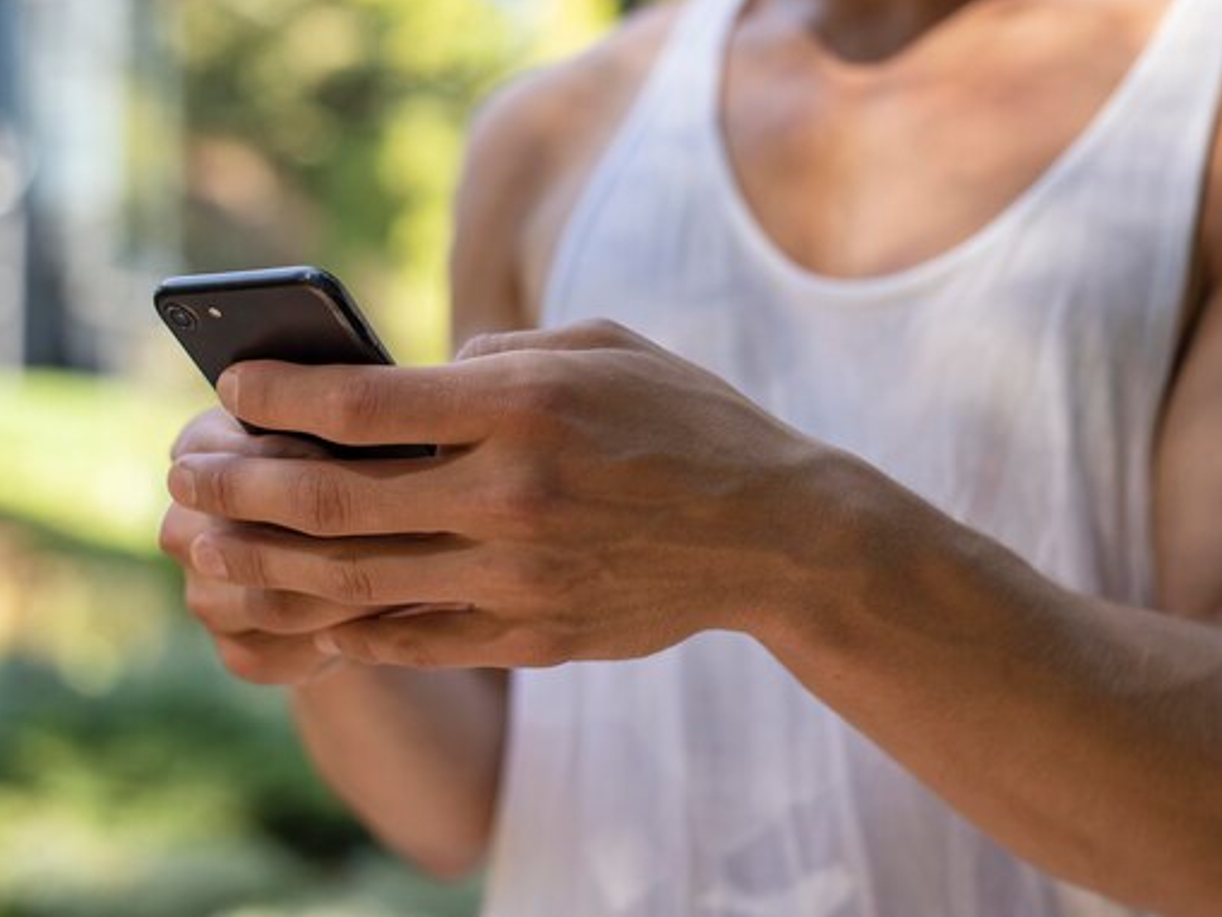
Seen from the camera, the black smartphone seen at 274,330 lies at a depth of 81.5 cm.
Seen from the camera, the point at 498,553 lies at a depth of 78.9 cm.
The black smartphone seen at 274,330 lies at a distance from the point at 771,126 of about 28.2 cm.
